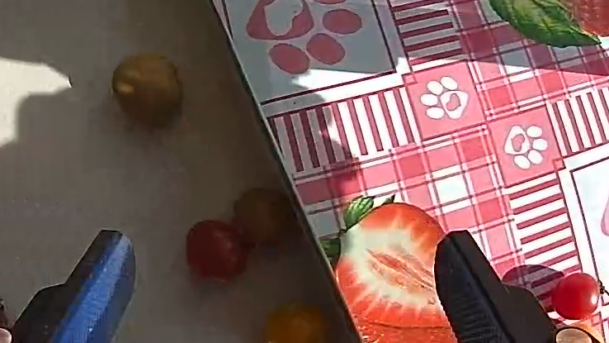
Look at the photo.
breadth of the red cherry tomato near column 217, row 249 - 2 centimetres
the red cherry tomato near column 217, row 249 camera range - 18 centimetres
